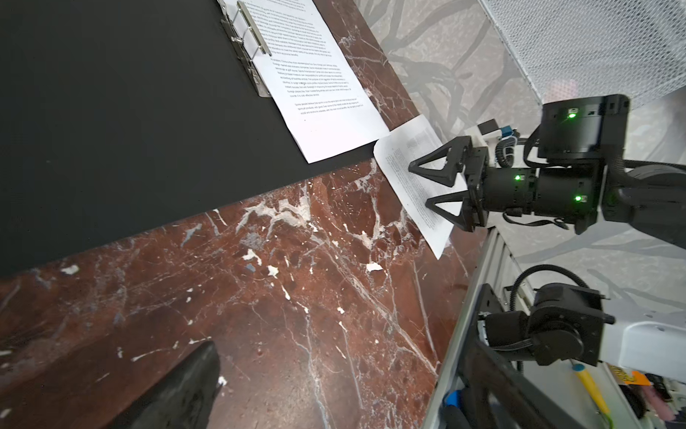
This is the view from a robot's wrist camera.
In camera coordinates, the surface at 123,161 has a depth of 18.3 cm.
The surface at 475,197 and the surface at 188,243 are 31.9 cm apart.
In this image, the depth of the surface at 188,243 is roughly 19.2 cm.
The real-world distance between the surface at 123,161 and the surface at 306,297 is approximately 17.6 cm.
